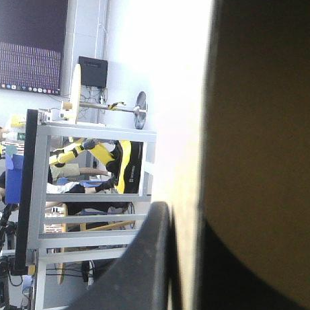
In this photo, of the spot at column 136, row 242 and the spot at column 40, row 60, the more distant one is the spot at column 40, row 60.
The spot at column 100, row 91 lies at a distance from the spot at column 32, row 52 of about 1.0 meters.
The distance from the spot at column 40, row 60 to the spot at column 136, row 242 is 5.0 meters.
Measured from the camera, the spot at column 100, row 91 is 4.6 meters away.
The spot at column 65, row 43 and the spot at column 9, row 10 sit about 0.8 meters from each other.
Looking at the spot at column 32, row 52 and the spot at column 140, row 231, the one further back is the spot at column 32, row 52.
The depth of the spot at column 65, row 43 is 4.7 meters.
